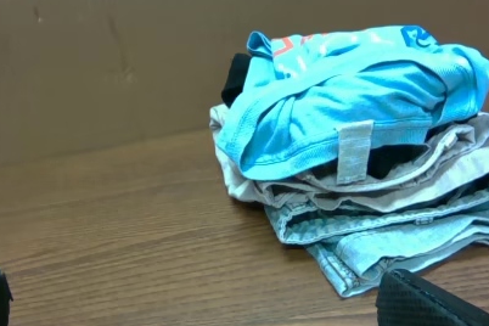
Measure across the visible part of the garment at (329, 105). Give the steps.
Actual size: about 20.2 cm
Endpoints: (230, 110), (483, 99)
Size in the image = sqrt((483 - 230)^2 + (110 - 99)^2) = 253 px
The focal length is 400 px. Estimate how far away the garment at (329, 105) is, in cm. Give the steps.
Depth = focal length * actual size / size in the image = 400 * 20.2 / 253 = 31.9 cm
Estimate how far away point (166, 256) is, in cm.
38.4
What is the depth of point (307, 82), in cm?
33.6
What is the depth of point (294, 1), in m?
0.543
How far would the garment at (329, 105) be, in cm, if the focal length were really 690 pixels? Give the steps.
Depth = focal length * actual size / size in the image = 690 * 20.2 / 253 = 55.1 cm
